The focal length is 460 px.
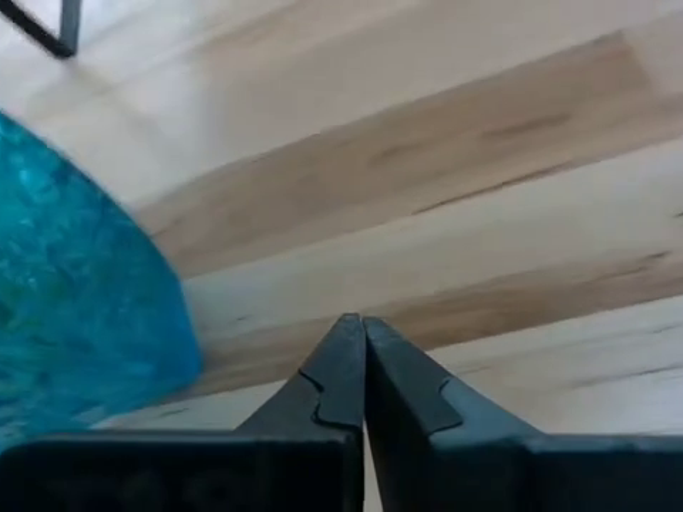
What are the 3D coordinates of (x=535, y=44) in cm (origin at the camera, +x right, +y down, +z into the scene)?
(6.6, -7.2, 15.9)

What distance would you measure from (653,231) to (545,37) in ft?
0.248

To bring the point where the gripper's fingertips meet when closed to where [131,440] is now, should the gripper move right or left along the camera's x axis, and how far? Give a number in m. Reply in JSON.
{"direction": "left", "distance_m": 0.022}

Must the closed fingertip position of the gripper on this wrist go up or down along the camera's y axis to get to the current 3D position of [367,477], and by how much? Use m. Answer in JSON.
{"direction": "down", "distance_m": 0.042}

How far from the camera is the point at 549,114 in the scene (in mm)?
149

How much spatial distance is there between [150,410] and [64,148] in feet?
0.453

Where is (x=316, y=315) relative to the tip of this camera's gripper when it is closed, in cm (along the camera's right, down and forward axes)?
(-1.4, -0.1, 4.1)

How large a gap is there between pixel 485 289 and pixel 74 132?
0.662 feet

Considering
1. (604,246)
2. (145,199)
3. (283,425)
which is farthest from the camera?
(145,199)

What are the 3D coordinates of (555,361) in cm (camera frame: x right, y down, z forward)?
(5.8, 2.9, 12.6)

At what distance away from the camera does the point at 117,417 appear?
6.24 inches

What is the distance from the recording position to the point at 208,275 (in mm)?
168

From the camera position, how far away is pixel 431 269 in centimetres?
14.4

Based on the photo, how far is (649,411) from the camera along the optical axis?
0.380 ft

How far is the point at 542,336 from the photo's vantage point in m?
0.129

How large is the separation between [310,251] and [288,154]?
0.042m

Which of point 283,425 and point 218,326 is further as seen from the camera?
point 218,326

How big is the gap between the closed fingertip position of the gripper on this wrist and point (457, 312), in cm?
4.0

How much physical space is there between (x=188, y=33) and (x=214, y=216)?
0.334ft

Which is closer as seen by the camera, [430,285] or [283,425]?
[283,425]

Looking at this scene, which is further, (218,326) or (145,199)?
(145,199)

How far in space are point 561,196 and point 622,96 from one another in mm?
38

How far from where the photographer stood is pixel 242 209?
173mm

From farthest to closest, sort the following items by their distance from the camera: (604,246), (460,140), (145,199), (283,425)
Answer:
(145,199)
(460,140)
(604,246)
(283,425)

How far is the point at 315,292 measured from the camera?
0.502 ft

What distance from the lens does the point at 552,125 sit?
0.485ft

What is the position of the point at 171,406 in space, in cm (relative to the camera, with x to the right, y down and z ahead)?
(-5.8, 5.1, 15.5)
